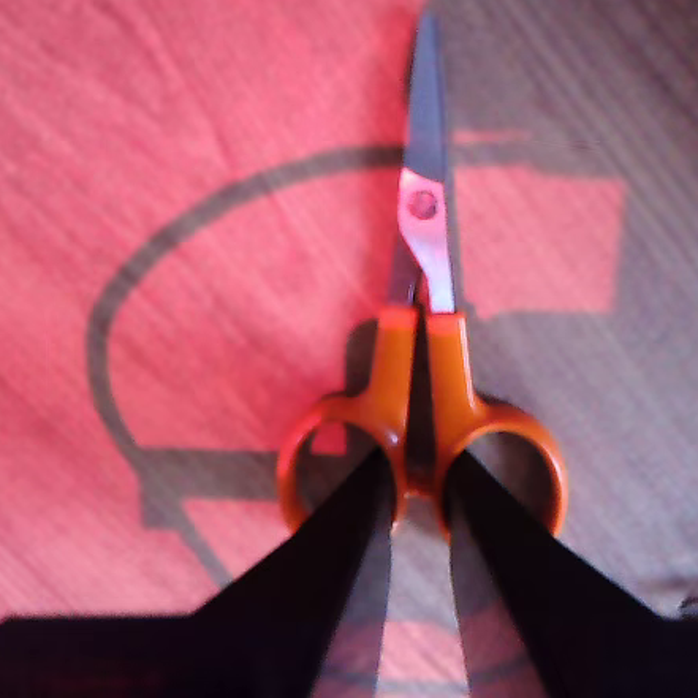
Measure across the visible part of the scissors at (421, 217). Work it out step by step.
Actual size ≈ 8.3 cm
Endpoints: (421, 19), (421, 496)
Apparent size = 496 - 19 = 477 px
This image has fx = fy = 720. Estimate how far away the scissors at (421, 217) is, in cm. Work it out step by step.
Distance = focal length * actual size / apparent size = 720 * 8.3 / 477 = 12.5 cm
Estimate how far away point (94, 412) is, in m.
0.141
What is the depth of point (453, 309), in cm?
12.2
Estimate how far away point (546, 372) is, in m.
0.129
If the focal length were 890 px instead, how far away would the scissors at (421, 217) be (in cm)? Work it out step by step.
Distance = focal length * actual size / apparent size = 890 * 8.3 / 477 = 15.5 cm
